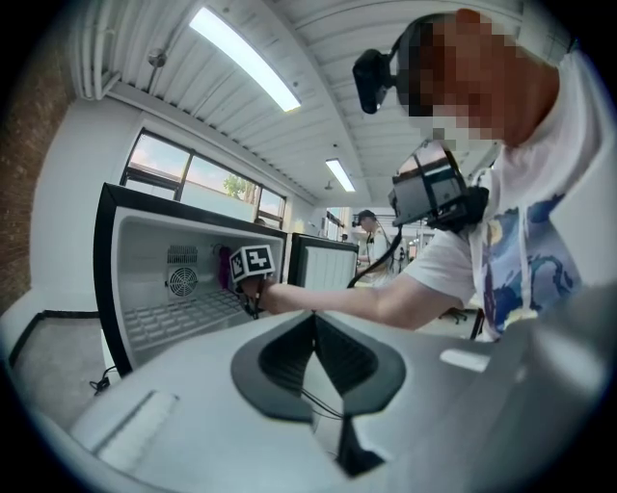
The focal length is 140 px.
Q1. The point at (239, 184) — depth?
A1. 278.6 cm

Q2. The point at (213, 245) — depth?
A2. 38.8 cm

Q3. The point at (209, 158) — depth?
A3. 208.5 cm

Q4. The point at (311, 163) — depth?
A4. 263.3 cm

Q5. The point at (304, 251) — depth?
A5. 39.4 cm

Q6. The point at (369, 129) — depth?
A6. 155.2 cm

